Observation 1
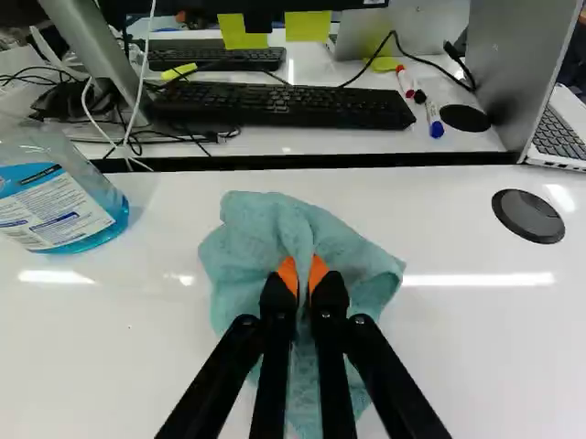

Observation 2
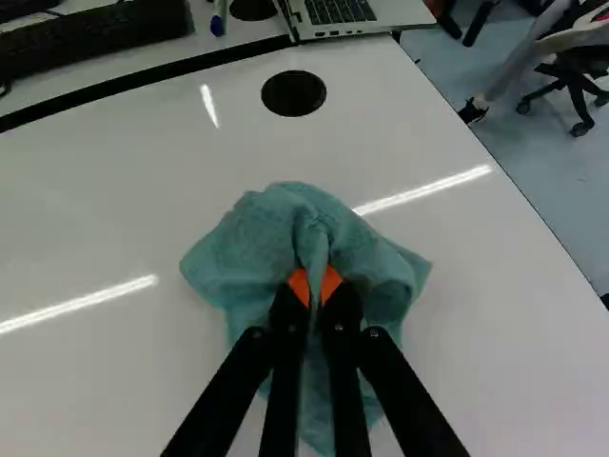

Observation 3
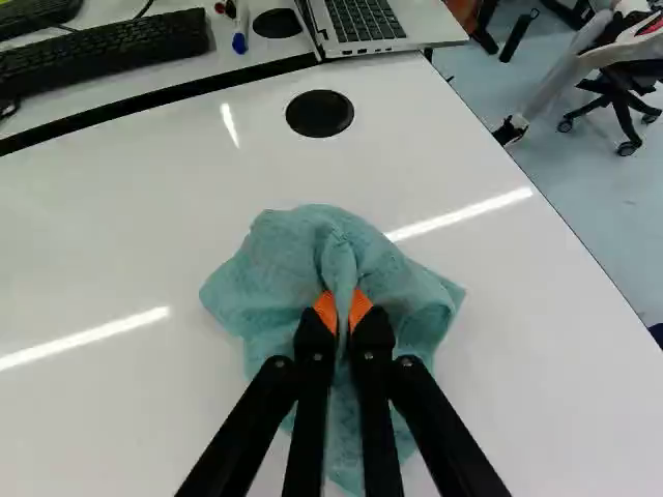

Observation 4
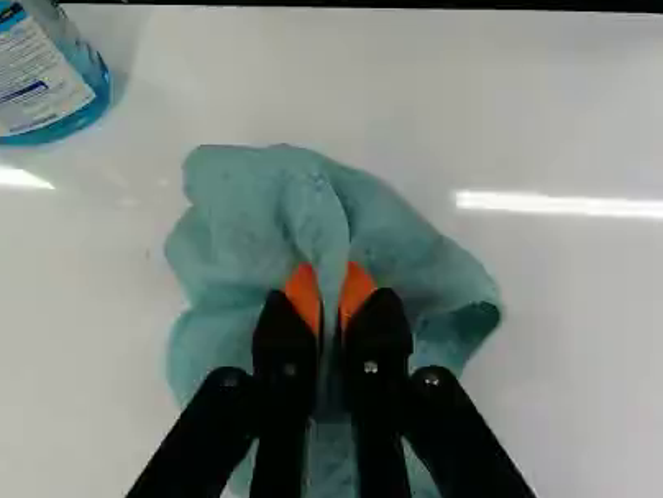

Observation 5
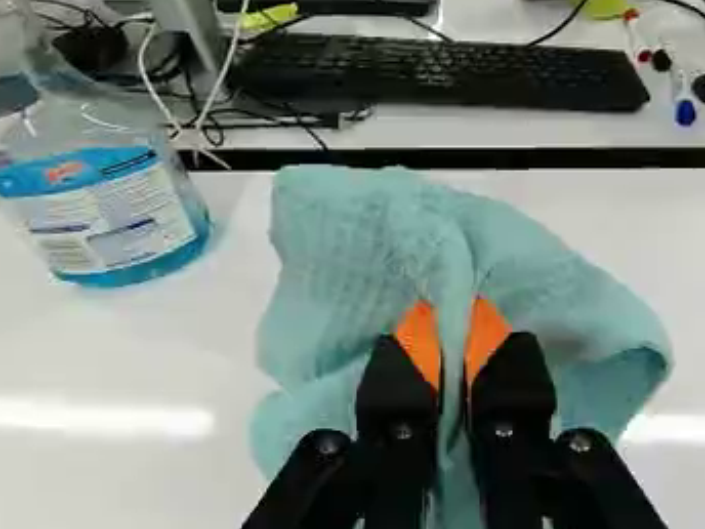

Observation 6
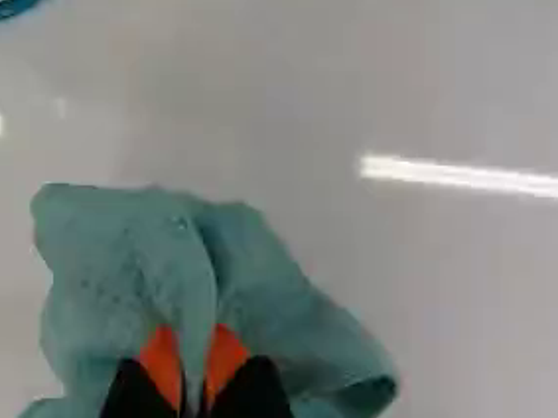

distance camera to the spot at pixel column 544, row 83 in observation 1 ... 24 centimeters
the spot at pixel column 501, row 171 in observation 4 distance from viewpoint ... 28 centimeters
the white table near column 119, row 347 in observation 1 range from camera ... 19 centimeters
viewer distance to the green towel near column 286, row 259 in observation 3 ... 18 centimeters
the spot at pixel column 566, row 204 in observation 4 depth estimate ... 28 centimeters
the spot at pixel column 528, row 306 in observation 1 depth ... 21 centimeters
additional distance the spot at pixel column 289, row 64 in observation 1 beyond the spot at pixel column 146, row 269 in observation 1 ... 28 centimeters
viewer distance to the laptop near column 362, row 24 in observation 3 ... 37 centimeters
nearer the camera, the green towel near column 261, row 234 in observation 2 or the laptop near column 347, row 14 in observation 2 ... the green towel
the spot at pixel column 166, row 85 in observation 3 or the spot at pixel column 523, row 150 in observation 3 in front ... the spot at pixel column 166, row 85 in observation 3
